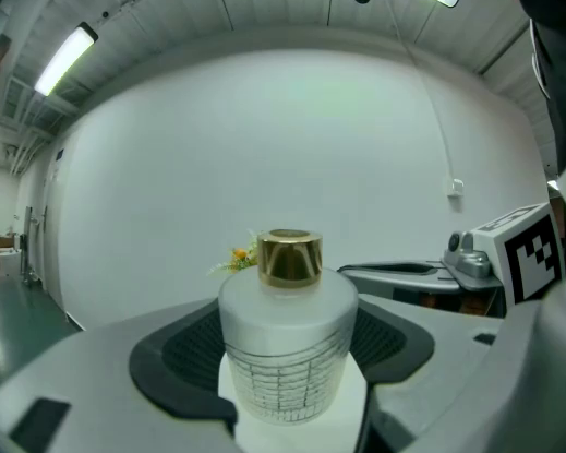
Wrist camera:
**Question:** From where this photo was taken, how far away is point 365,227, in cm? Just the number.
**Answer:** 59.3

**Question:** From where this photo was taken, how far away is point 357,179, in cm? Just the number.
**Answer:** 58.6

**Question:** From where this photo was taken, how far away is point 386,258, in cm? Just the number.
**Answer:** 58.5

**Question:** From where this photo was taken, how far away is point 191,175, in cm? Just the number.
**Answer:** 62.4

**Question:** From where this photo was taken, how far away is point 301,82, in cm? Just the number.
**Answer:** 57.8

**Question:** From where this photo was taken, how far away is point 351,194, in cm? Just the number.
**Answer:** 59.2

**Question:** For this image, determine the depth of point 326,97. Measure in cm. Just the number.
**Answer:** 57.5

